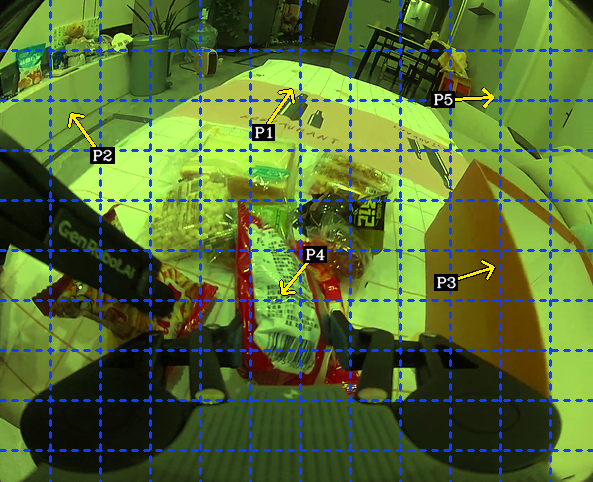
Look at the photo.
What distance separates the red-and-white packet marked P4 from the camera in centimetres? 11.5
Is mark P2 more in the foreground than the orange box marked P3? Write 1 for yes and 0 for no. 0
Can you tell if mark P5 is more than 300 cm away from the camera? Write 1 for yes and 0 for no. 0
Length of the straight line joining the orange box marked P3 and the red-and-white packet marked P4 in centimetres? 14.5
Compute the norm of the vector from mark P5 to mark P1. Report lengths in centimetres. 230.8
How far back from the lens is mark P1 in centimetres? 57.3
